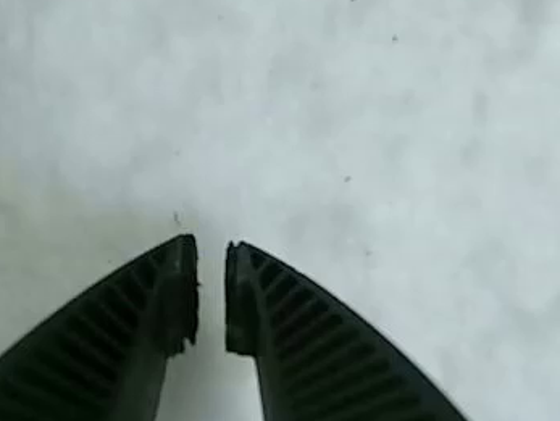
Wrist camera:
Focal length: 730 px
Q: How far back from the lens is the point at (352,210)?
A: It's about 6.7 inches away.
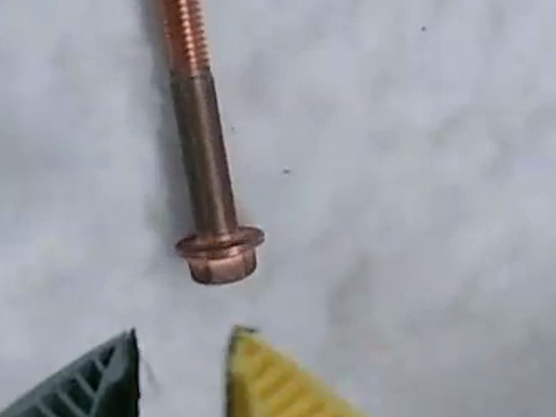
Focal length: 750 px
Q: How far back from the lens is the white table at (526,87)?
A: It's about 7.1 inches away.
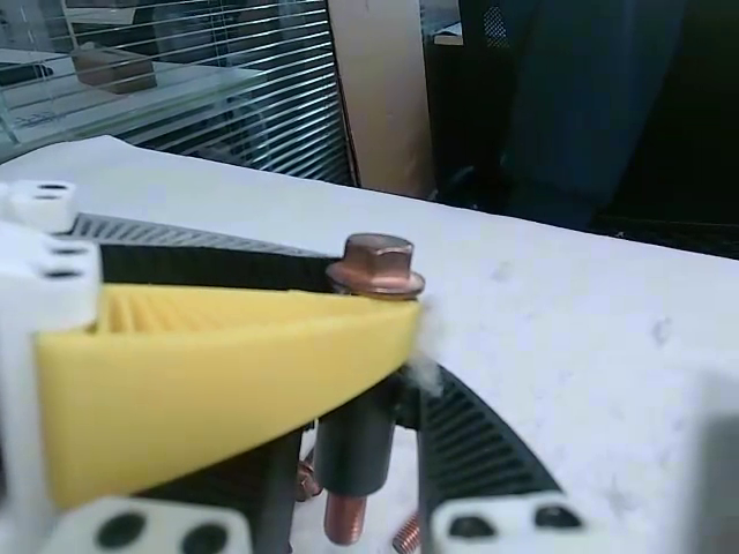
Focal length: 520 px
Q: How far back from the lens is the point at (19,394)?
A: It's about 2.8 inches away.
